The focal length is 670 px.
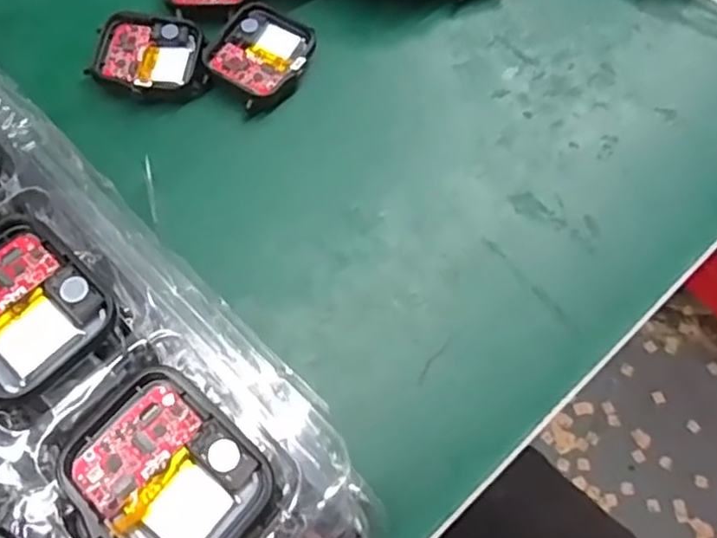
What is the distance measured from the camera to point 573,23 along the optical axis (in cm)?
31.6

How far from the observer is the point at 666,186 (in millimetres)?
289

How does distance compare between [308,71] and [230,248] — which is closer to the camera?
[230,248]

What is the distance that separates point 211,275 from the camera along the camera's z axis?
0.796 ft

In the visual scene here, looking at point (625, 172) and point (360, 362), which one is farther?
point (625, 172)

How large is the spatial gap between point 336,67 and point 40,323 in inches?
6.98

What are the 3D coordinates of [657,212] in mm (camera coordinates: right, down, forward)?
(114, -23, 285)

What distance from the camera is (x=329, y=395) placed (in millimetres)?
237

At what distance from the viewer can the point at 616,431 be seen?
1.011m

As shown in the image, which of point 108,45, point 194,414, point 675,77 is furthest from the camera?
point 675,77

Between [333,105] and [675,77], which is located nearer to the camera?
[333,105]

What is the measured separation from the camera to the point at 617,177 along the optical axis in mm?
288

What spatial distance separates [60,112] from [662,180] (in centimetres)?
24.6

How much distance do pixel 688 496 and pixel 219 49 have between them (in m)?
0.960

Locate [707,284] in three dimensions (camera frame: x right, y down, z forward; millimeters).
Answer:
(474, 19, 1027)

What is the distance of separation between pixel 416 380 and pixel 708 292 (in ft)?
2.994

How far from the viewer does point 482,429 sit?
0.793 feet

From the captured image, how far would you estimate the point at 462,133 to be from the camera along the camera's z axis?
284mm

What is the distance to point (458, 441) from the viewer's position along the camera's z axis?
23.9cm

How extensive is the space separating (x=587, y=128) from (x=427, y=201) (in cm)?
7.7

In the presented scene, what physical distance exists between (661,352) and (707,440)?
0.429 feet

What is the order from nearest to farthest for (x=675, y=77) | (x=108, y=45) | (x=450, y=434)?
(x=450, y=434) → (x=108, y=45) → (x=675, y=77)

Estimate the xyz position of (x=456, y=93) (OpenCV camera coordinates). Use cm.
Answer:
(4.0, -7.5, 29.1)
